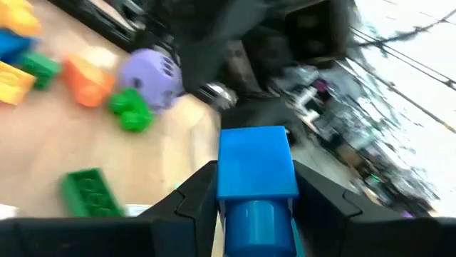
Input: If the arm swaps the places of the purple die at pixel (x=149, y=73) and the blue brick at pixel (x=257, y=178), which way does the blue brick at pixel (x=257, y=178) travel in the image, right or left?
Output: left
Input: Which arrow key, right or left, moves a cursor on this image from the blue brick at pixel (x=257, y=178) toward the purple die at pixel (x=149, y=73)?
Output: left
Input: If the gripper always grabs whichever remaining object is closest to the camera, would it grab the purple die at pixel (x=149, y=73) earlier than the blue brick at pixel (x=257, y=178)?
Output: no
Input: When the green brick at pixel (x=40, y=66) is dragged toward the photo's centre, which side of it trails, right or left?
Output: left
